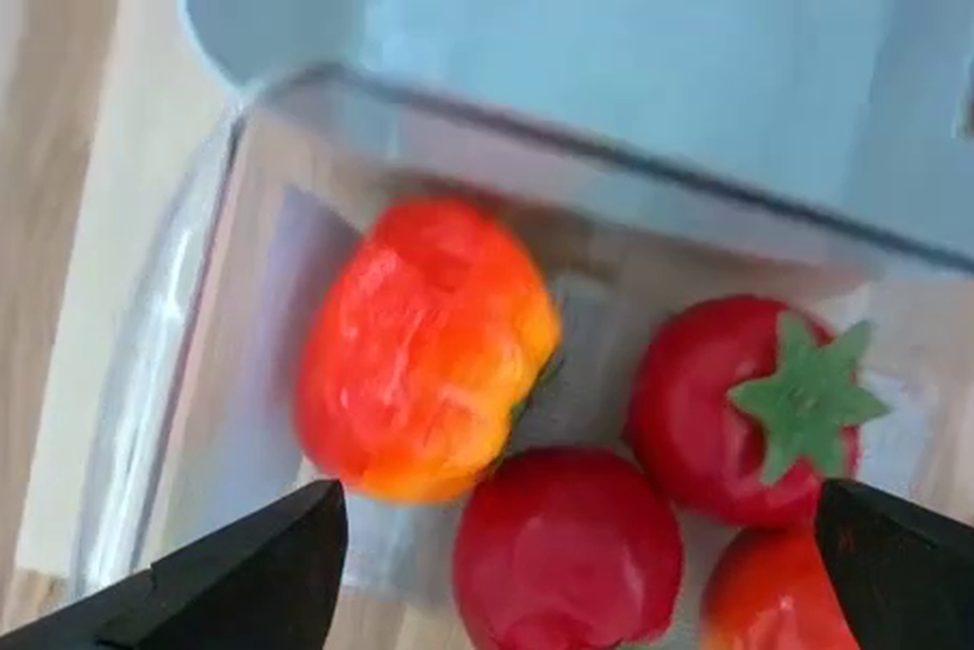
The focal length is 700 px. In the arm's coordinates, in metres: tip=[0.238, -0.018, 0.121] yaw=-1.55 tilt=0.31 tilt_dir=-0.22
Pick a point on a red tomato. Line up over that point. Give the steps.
Red tomato: pixel (566, 541)
Where the gripper would land: (534, 451)
Gap right in the image ≈ 0.007 m
Gap up in the image ≈ -0.020 m
Image right, in the arm's axes = (cos(yaw), sin(yaw)) = (cos(-1.55), sin(-1.55)) = (0.021, -1.000)
Image up, in the arm's axes = (-sin(yaw), cos(yaw)) = (1.000, 0.021)
Move = gap right × image right + gap up × image up = 0.007 × (0.021, -1.000) + (-0.020) × (1.000, 0.021) = (-0.020, -0.007) m
New position = tip + move = (0.238, -0.018) + (-0.020, -0.007) = (0.218, -0.025) m
Length of the move = √((-0.020)² + (-0.007)²) = 0.021 m
Lined up before the move (within 0.02 m)? 0.021 ≥ 0.02, so no
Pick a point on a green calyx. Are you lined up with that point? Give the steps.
Green calyx: pixel (805, 401)
Where the gripper would land: (534, 451)
Gap right in the image ≈ 0.065 m
Gap up in the image ≈ 0.015 m
Image right, in the arm's axes = (cos(yaw), sin(yaw)) = (cos(-1.55), sin(-1.55)) = (0.021, -1.000)
Image up, in the arm's axes = (-sin(yaw), cos(yaw)) = (1.000, 0.021)
Move = gap right × image right + gap up × image up = 0.065 × (0.021, -1.000) + 0.015 × (1.000, 0.021) = (0.016, -0.065) m
New position = tip + move = (0.238, -0.018) + (0.016, -0.065) = (0.254, -0.083) m
Length of the move = √(0.016² + (-0.065)²) = 0.067 m
Lined up (within 0.02 m)? 0.067 ≥ 0.02, so no
